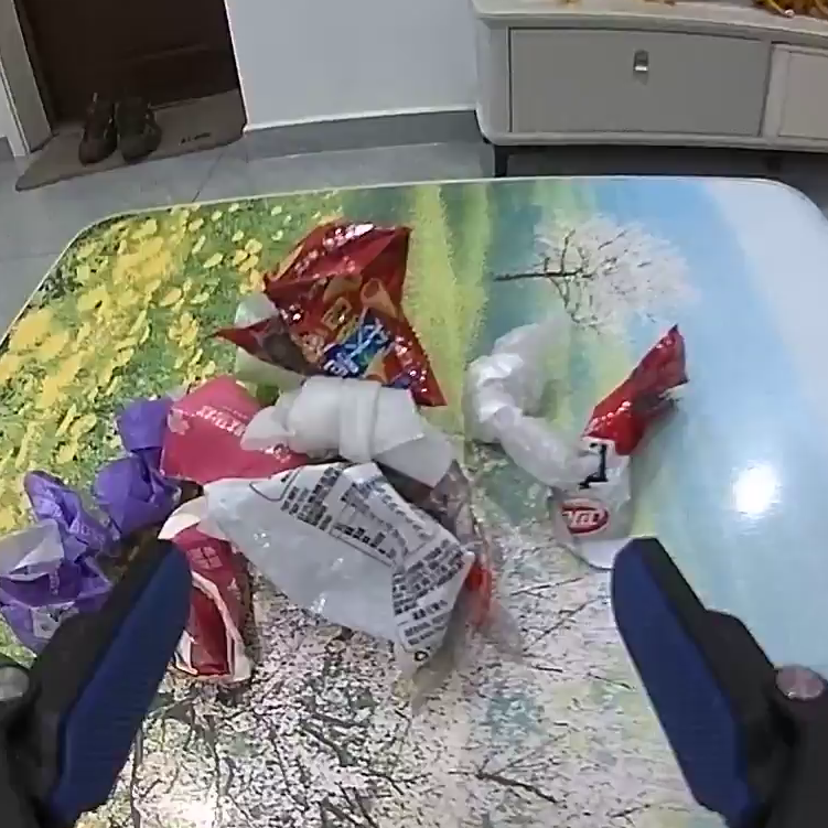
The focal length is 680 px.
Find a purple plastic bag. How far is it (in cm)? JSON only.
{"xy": [133, 494], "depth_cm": 26.8}
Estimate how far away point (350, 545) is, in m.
0.23
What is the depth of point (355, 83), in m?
1.60
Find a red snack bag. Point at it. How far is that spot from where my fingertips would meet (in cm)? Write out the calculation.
Where the fingertips would meet: at (401, 540), depth: about 13.1 cm
Red snack bag: at (335, 290), depth: about 26.1 cm
Ahead = object depth - fingertip depth = 26.1 - 13.1 = 13.0 cm
Right of the fingertips: about -2.6 cm
Down from the fingertips: about -6.3 cm
Straight-line distance = sqrt(ahead^2 + right^2 + down^2) = sqrt(13.0^2 + (-2.6)^2 + (-6.3)^2) = 14.7 cm
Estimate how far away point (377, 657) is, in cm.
22.9
